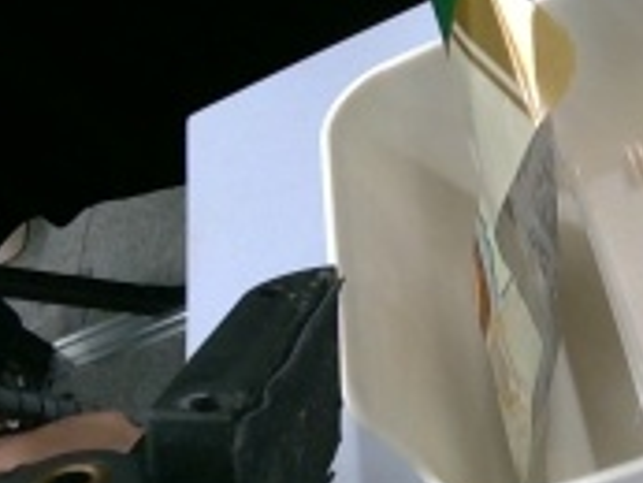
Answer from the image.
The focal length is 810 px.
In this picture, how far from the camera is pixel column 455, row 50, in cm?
about 13.5 centimeters
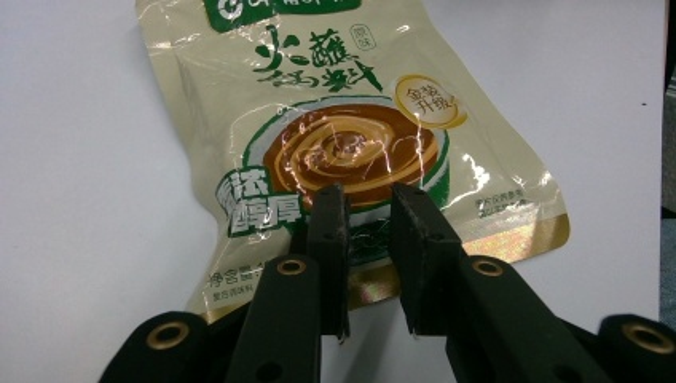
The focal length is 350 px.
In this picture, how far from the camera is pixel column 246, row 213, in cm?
about 9.2 centimeters
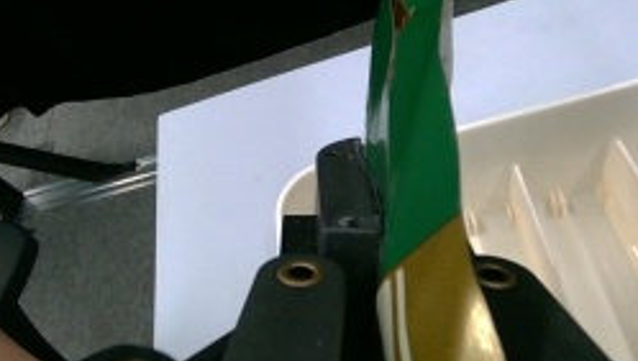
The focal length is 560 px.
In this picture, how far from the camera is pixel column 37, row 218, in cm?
about 141.0 centimeters
